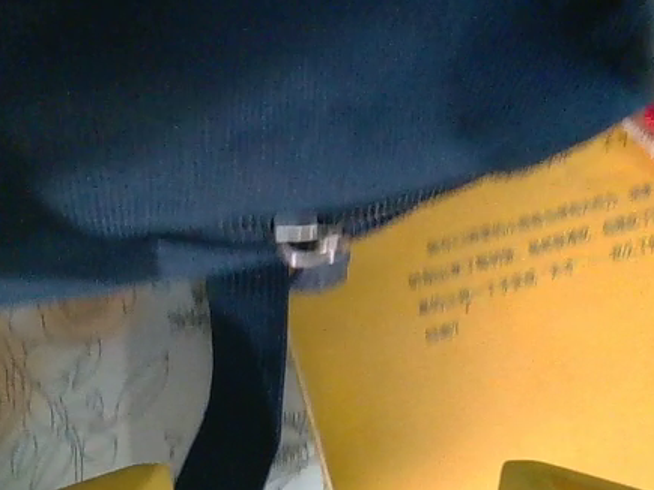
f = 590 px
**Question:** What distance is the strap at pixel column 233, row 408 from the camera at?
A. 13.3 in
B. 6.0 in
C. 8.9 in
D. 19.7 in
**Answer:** B. 6.0 in

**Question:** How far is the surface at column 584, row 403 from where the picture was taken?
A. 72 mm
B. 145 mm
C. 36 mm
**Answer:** B. 145 mm

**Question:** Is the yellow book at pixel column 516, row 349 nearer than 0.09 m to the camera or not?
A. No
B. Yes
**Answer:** A. No

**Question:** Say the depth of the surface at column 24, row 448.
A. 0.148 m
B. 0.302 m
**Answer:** A. 0.148 m

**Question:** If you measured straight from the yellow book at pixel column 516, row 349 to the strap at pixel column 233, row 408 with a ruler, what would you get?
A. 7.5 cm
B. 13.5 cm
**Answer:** A. 7.5 cm

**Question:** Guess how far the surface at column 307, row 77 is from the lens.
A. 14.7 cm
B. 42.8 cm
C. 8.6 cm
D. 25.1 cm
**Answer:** C. 8.6 cm

